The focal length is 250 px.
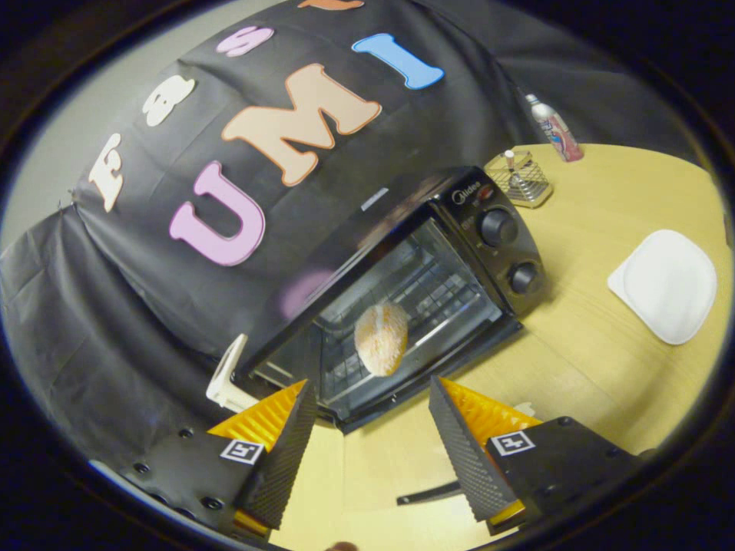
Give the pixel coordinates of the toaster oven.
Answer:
(412,283)

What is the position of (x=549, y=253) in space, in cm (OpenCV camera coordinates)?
(26.0, -3.9, 29.1)

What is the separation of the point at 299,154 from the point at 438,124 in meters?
0.40

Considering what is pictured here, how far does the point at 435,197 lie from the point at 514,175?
11.99 inches

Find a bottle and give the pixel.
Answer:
[555, 130]

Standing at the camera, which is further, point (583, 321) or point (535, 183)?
point (535, 183)

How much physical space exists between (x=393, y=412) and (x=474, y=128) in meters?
0.83

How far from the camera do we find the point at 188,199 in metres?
0.58

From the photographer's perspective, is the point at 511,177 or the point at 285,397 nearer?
the point at 285,397

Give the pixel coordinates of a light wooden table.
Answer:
(596, 360)

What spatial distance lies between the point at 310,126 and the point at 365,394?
27.18 inches

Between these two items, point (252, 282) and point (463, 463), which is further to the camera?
point (252, 282)

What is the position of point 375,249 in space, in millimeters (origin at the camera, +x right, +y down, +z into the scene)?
(6, -23, 188)

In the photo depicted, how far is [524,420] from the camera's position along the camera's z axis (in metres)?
0.07

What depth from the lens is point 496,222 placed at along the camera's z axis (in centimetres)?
17.7

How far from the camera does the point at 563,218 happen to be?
0.31m

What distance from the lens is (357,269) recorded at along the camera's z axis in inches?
7.61

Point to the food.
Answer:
[380, 338]

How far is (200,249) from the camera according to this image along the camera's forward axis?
0.66 m

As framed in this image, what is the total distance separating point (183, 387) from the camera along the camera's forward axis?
0.64 m

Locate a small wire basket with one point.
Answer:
(521, 178)

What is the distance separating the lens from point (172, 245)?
0.64m

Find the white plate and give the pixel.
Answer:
[666,285]
